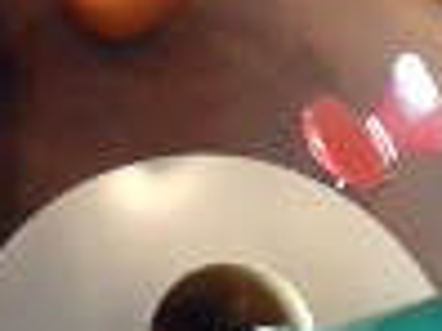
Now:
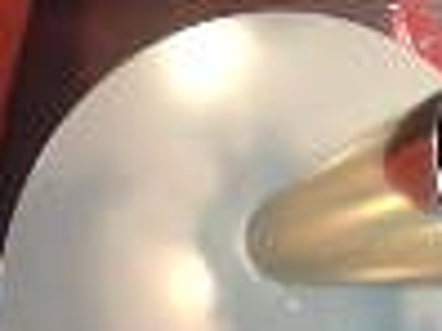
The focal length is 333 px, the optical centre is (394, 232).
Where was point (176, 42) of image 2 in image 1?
[68, 203]
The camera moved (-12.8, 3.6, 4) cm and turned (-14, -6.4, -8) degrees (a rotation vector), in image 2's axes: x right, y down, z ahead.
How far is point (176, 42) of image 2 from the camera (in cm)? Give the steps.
Same point in image 1: (68, 203)
Lens distortion: too large to triangulate
Estimated depth: about 29.7 cm
